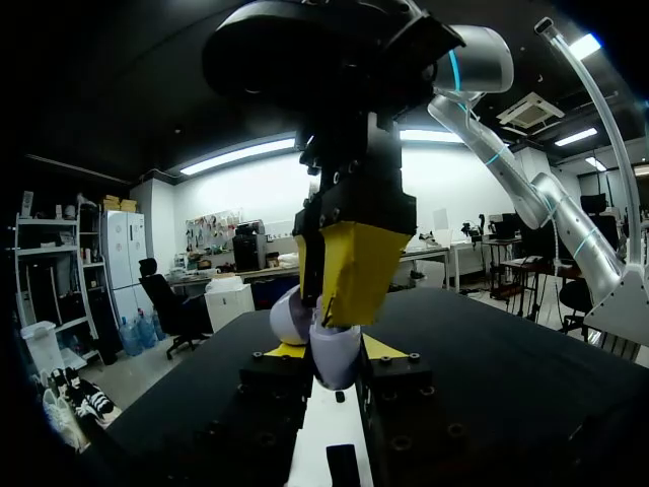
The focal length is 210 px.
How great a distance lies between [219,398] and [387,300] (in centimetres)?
52.2

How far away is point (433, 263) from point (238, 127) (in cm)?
345.4

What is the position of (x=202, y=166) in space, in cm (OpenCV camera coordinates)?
(-213.5, -138.1, 262.7)

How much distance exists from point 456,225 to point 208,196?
164.21 inches

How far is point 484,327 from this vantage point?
1.074 ft

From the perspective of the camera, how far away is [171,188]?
9.723ft

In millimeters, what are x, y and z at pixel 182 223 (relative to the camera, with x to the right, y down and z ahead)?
(-2819, -571, 3050)

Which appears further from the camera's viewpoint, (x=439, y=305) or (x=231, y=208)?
(x=231, y=208)

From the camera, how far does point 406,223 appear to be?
6.7cm

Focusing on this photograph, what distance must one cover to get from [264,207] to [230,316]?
175.5cm

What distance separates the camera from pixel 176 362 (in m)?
1.518

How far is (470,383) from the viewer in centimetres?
19.8

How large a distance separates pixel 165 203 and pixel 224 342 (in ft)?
12.619

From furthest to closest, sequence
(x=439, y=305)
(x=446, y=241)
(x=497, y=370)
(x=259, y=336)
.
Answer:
(x=446, y=241), (x=439, y=305), (x=259, y=336), (x=497, y=370)

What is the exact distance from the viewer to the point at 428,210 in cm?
308.8

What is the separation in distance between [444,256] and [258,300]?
7.986ft

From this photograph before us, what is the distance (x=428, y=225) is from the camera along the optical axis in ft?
10.140

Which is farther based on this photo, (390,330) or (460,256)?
(460,256)

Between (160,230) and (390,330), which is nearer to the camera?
(390,330)

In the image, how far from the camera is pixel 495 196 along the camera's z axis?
10.125 feet

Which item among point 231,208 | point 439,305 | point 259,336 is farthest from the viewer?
point 231,208

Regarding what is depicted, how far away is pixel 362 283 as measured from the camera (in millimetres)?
69

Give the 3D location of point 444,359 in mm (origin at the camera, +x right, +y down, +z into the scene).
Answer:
(159, 158, 269)
